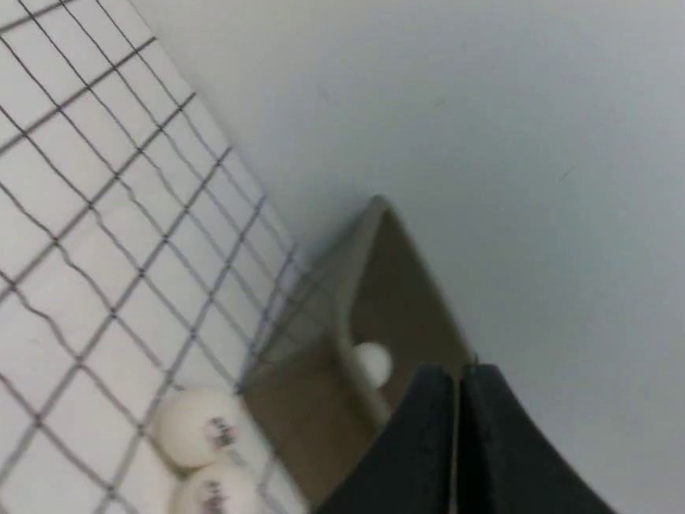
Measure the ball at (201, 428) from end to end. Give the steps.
Actual size ≈ 3.8 cm
Edge pixels: (158, 428), (236, 428)
Apparent size = 236 - 158 = 78 px
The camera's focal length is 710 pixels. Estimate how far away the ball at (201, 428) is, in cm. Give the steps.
Depth = focal length · actual size / apparent size = 710 · 3.8 / 78 = 34.6 cm
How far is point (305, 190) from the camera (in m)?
0.583
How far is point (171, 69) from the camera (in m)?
0.524
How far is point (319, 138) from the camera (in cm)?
56.3
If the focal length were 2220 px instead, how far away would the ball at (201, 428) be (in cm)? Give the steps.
Depth = focal length · actual size / apparent size = 2220 · 3.8 / 78 = 108.2 cm
